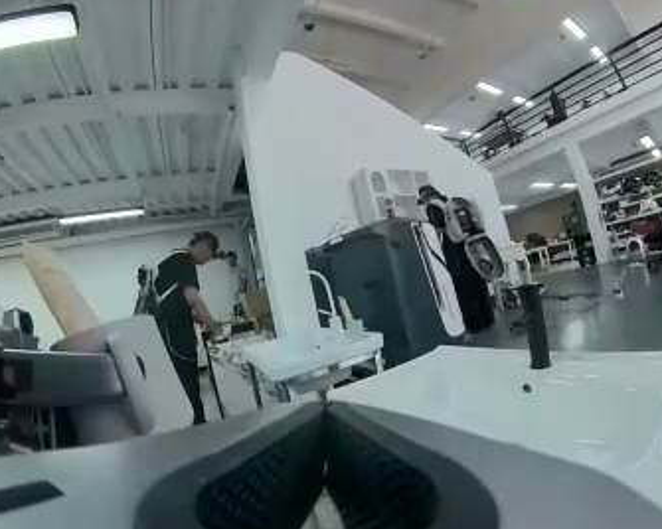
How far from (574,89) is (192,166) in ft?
24.292

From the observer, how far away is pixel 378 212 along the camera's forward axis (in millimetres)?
3070

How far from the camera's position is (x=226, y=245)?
4.566 m

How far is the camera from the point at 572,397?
0.377 meters

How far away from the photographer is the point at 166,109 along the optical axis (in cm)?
209.7

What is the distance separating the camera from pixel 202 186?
3.797 meters

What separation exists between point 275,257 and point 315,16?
5.711 metres

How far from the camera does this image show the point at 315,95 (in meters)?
3.251

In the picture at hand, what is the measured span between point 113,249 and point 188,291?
3.245 metres

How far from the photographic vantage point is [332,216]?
10.033 feet

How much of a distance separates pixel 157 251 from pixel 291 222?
3595 mm

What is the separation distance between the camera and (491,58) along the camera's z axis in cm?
556.2

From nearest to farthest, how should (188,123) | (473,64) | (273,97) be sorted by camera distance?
(273,97)
(188,123)
(473,64)

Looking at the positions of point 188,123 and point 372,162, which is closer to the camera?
point 188,123

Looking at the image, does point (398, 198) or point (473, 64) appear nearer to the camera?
point (398, 198)

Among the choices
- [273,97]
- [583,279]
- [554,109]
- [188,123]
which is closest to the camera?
[273,97]

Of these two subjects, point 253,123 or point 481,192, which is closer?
point 253,123

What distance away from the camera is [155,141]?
2.784 meters

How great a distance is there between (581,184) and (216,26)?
20.143 ft

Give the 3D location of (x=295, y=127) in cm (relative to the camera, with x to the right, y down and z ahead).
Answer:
(-38.4, -147.3, 301.9)

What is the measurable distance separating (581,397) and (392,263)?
4.229 feet

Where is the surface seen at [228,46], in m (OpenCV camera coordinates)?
(-0.754, -1.587, 1.824)

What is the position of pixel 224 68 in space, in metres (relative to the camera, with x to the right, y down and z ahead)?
(-0.854, -1.561, 2.049)
